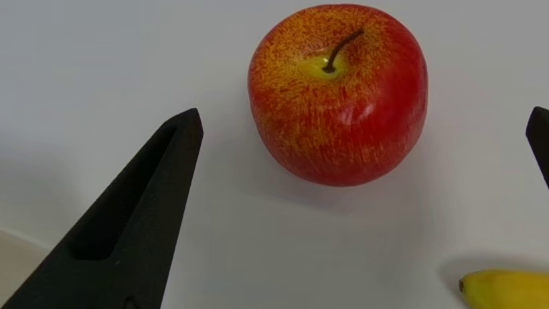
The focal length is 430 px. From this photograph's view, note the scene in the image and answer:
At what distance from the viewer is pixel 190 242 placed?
0.733 feet

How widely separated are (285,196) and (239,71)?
89 mm

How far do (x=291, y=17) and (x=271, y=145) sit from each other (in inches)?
2.28

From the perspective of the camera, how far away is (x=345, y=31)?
18.0 cm

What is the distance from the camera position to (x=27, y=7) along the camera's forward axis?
1.086 ft

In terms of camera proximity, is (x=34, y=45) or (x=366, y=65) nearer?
(x=366, y=65)

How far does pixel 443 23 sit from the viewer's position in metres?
0.258

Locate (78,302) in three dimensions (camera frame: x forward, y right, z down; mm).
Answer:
(71, -29, 22)

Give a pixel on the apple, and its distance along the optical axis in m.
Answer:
[338,94], 0.165 m

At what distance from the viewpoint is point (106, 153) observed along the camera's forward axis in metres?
0.258

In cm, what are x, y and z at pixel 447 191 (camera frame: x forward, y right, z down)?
(20.9, 8.7, 1.9)

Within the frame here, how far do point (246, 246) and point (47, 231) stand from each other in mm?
106

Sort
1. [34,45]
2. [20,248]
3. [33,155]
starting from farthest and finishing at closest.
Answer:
[34,45]
[33,155]
[20,248]

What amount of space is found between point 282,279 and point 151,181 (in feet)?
0.410

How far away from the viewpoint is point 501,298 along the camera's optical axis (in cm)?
15.8

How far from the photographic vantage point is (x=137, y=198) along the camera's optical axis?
97 mm

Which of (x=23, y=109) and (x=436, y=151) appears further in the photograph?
(x=23, y=109)

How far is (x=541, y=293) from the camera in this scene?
0.498ft
